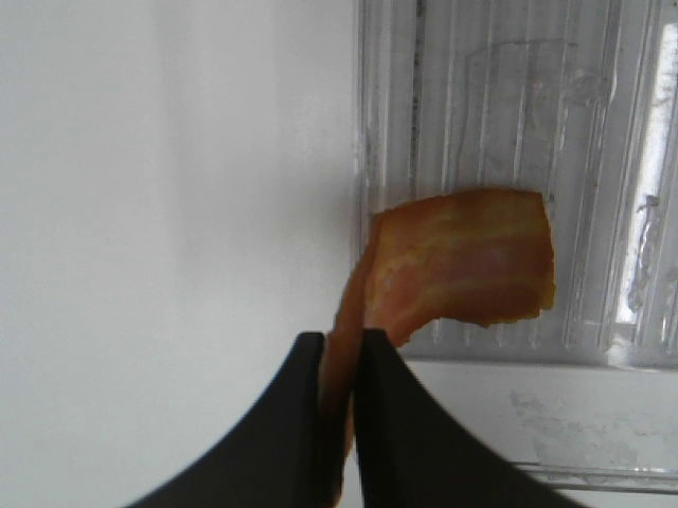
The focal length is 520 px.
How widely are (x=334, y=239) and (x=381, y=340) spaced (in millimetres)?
69

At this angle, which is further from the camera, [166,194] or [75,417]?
[75,417]

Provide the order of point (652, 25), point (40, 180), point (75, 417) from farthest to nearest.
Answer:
point (75, 417)
point (40, 180)
point (652, 25)

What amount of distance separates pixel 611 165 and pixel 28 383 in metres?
0.220

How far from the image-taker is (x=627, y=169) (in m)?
0.163

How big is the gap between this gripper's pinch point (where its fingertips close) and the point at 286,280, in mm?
65

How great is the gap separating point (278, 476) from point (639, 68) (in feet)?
0.502

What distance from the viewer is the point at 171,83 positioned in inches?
6.55

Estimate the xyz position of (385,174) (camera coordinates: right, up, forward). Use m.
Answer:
(0.015, 0.018, 0.169)

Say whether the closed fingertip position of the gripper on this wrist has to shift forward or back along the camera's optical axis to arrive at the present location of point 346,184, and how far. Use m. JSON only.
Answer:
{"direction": "forward", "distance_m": 0.050}

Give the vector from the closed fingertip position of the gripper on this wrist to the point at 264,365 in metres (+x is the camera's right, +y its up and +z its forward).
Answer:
(-0.027, -0.018, 0.070)

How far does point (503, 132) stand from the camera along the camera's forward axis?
16.3 centimetres

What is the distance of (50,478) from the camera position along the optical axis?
211 mm

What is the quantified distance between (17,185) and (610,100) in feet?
0.633

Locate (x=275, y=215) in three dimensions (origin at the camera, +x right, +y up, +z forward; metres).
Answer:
(-0.021, 0.005, 0.176)

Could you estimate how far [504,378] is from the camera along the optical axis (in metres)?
0.185

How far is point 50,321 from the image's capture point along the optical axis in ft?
0.631

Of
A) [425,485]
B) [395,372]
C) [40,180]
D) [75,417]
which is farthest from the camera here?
[75,417]

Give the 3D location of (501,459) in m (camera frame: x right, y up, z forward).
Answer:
(0.022, -0.031, 0.070)

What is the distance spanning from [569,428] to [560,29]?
135 millimetres

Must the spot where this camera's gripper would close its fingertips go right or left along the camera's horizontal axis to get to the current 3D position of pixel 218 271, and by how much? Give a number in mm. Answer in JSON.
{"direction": "left", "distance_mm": 41}

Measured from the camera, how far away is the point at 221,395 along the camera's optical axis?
0.642 feet

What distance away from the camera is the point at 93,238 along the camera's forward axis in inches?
7.18

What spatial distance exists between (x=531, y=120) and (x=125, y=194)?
0.438 ft

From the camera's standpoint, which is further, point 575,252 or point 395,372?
point 575,252

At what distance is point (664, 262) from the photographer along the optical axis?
0.170 metres

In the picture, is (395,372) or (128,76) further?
(128,76)
